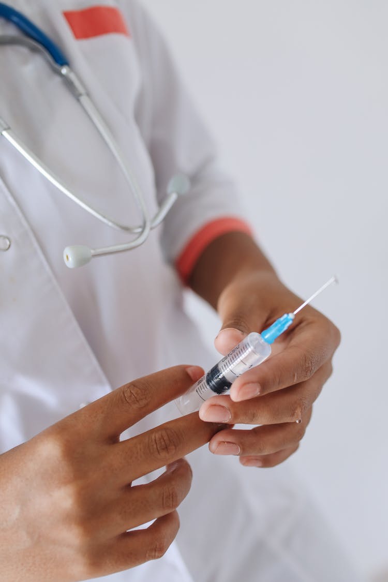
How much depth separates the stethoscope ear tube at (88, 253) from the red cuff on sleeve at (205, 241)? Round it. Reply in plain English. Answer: My estimate is 28cm.
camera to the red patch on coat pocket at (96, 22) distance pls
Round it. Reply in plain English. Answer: Looks like 88cm.
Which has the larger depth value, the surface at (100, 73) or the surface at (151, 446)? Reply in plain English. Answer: The surface at (100, 73) is further away.
